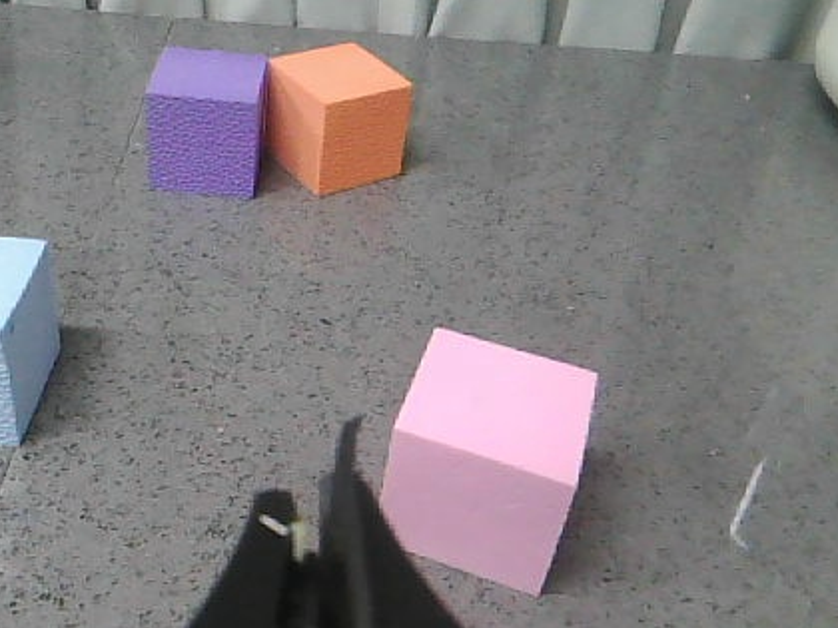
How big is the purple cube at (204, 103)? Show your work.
Real span ≈ 8.2 cm
Opposite edges: (197, 193), (209, 50)
Apparent span = sqrt((209 - 197)^2 + (193 - 50)^2) = 144 px
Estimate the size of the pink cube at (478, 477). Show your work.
Real span ≈ 8.1 cm
Opposite edges: (449, 564), (520, 352)
Apparent span = sqrt((520 - 449)^2 + (564 - 352)^2) = 224 px
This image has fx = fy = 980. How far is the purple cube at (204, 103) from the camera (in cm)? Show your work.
Distance from the camera = focal length * real span / apparent span = 980 * 8.2 / 144 = 55.8 cm
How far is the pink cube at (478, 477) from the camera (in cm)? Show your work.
Distance from the camera = focal length * real span / apparent span = 980 * 8.1 / 224 = 35.4 cm
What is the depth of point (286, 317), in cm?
47.0
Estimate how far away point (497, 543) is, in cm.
34.4
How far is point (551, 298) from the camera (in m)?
0.496
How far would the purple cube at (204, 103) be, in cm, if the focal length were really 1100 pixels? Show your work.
Distance from the camera = focal length * real span / apparent span = 1100 * 8.2 / 144 = 62.6 cm
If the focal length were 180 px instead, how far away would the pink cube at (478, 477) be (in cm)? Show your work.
Distance from the camera = focal length * real span / apparent span = 180 * 8.1 / 224 = 6.5 cm
